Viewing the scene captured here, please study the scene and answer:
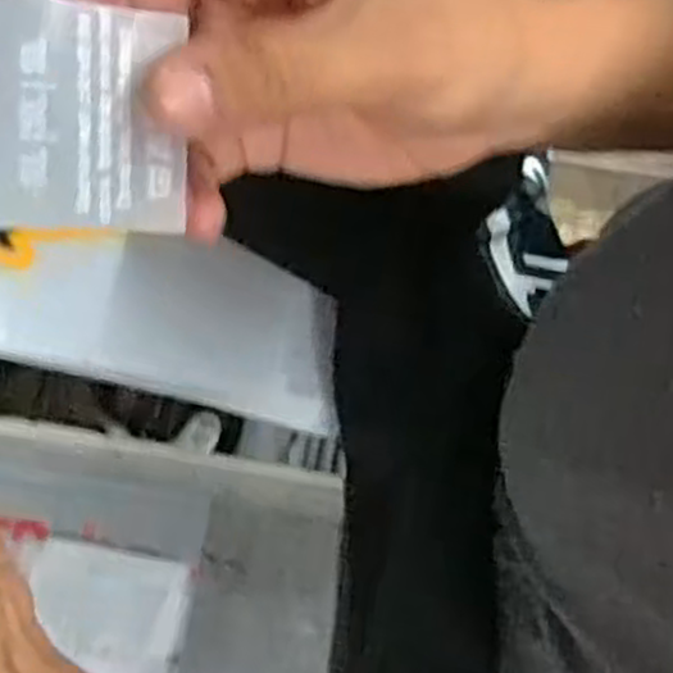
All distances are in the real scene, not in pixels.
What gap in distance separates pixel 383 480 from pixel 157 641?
0.578 ft

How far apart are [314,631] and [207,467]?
4.86 inches

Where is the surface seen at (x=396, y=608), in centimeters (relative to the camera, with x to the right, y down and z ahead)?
(3.8, 17.1, 64.6)

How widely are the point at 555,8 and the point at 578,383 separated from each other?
0.630 ft

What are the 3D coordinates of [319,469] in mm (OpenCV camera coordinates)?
(-12, 88, 663)

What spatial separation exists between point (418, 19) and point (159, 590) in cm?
49.3

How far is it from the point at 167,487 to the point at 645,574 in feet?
1.239

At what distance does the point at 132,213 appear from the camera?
8.88 inches

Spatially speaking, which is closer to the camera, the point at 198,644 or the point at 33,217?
the point at 33,217

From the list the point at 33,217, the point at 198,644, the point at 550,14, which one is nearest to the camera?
the point at 33,217

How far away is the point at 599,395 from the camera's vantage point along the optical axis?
0.396 meters

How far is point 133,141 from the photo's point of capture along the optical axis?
224 millimetres

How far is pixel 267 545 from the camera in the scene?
2.127 ft

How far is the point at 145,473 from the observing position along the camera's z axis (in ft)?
2.150

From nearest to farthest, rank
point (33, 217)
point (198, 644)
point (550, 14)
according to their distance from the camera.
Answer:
point (33, 217), point (550, 14), point (198, 644)

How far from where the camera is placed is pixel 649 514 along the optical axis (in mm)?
336

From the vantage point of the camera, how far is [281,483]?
655mm

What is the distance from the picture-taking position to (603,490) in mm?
370

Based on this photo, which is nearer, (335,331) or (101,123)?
(101,123)

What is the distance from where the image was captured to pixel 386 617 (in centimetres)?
64.5

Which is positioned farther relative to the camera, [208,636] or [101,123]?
[208,636]

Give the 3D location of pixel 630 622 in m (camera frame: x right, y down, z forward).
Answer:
(0.103, 0.099, 0.359)
